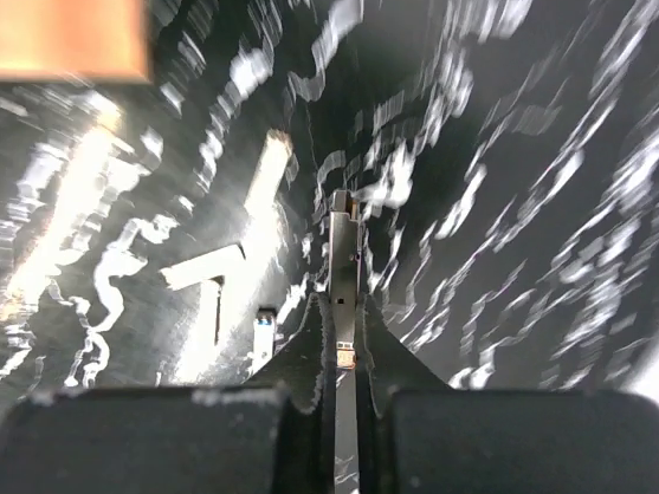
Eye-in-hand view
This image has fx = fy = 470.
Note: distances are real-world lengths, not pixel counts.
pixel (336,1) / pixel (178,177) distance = 6.5in
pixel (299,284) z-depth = 13.7in
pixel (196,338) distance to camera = 13.7in
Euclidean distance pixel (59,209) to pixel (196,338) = 5.2in
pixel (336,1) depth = 12.6in
